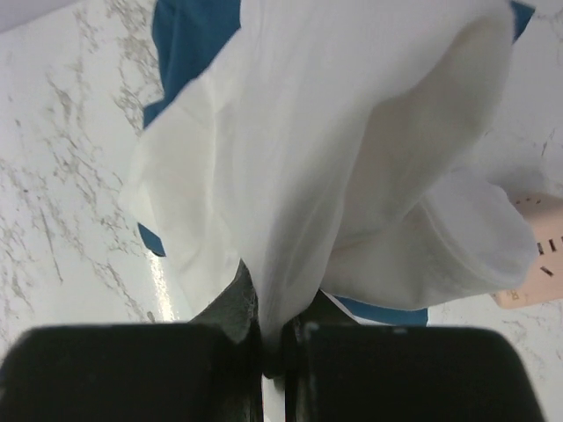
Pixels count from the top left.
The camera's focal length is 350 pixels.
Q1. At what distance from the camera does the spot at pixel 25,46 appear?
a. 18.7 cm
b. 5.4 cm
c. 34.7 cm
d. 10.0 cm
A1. c

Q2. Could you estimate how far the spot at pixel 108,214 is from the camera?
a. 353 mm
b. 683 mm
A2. a

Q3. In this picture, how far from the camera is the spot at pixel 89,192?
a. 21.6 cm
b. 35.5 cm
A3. b

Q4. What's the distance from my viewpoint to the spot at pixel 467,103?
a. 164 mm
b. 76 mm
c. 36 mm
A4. a

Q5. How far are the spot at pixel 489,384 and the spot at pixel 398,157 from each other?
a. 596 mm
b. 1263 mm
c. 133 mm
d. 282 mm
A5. c

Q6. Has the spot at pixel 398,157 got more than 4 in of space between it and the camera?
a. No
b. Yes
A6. b

